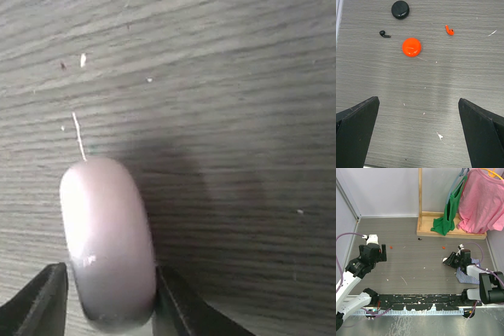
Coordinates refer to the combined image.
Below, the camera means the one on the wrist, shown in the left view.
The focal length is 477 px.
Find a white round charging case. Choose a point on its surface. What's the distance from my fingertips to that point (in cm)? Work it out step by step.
Where the fingertips would meet: pixel (108, 275), depth ≈ 14.9 cm
White round charging case: pixel (104, 225), depth ≈ 11.5 cm
Forward = object depth − fingertip depth = 11.5 − 14.9 = -3.4 cm
Right of the fingertips ≈ -0.1 cm
Down from the fingertips ≈ -1.6 cm
Distance = √(forward² + right² + down²) = √((-3.4)² + (-0.1)² + (-1.6)²) = 3.8 cm
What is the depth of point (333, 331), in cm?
12.0
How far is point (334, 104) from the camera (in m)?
0.108
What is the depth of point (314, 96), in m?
0.110
